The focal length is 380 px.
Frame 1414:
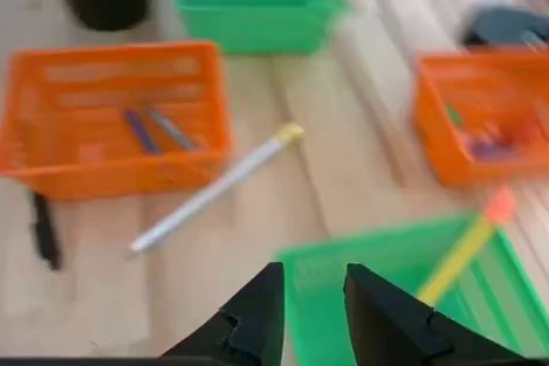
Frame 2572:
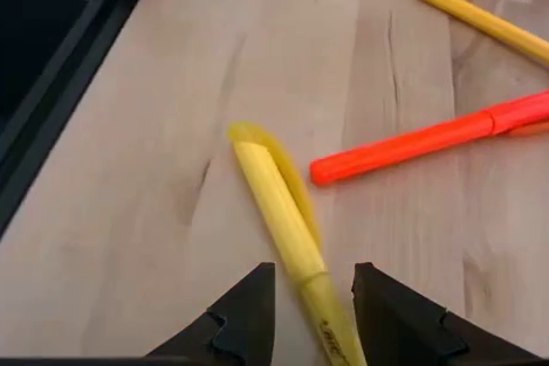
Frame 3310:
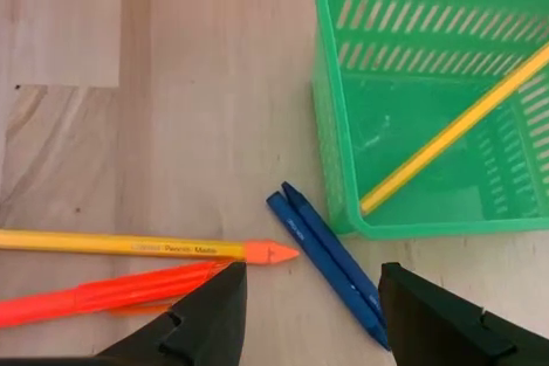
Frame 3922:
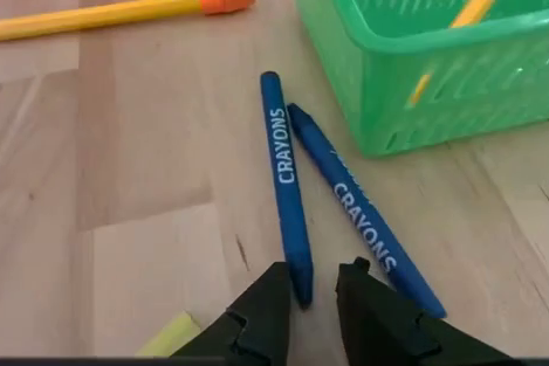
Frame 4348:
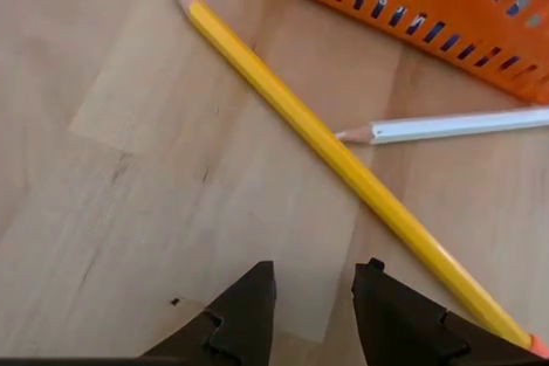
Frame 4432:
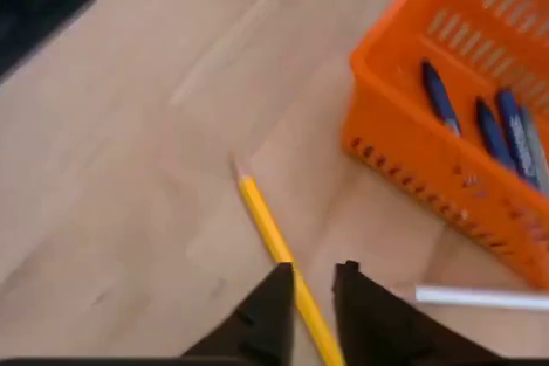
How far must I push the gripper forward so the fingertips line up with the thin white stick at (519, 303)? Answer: 48 mm ahead.
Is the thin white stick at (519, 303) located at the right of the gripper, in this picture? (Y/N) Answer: Y
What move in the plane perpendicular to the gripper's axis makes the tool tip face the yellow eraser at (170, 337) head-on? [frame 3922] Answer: Shift it 42 mm to the left and 14 mm down.
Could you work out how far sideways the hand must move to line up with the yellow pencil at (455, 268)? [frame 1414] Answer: 96 mm to the right to line up with the yellow pencil at (455, 268).
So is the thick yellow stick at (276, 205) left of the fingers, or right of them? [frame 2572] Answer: I'd say left.
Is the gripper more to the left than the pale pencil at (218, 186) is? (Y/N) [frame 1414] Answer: N
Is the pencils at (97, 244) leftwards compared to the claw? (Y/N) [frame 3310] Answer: Y
